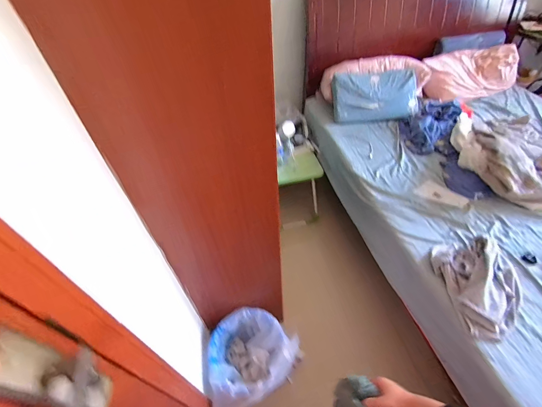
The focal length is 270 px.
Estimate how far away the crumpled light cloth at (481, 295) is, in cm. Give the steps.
Edge pixels: (441, 244), (498, 342)
True span: about 34.3 cm
Apparent span = sqrt((498 - 441)^2 + (342 - 244)^2) = 113 px
Distance = focal length * true span / apparent span = 270 * 34.3 / 113 = 82.0 cm
